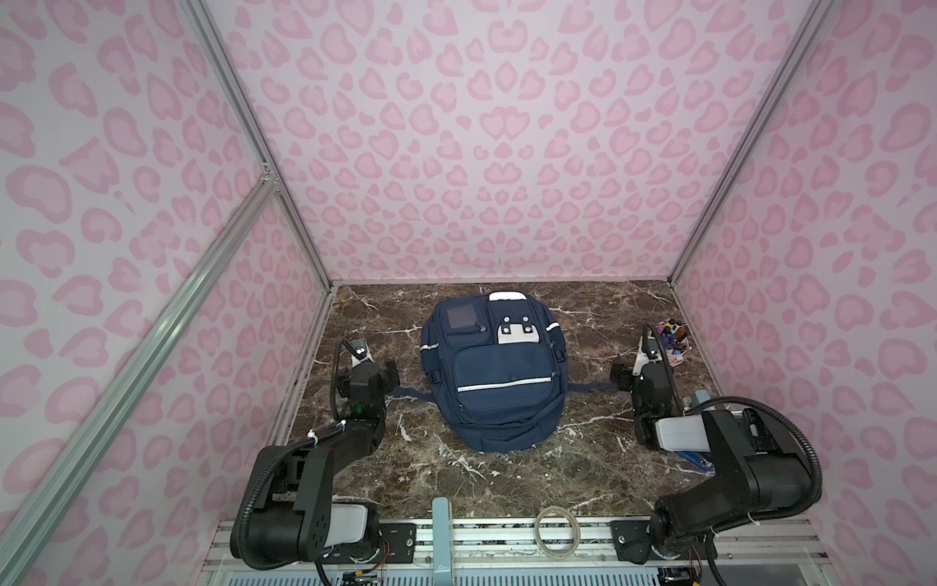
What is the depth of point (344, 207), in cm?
105.2
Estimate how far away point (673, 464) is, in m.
0.85
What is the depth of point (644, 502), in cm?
80.0
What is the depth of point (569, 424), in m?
0.91
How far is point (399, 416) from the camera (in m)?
0.93
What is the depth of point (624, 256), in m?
1.20
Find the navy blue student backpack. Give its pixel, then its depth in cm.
(496, 363), 90.9 cm
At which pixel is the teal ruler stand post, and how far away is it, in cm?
(442, 509), 74.1 cm
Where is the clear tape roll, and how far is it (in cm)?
(578, 534), 73.9 cm
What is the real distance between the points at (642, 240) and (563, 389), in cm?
57.0
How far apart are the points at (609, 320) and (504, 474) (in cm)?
56.6
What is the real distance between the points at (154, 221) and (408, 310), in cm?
64.3
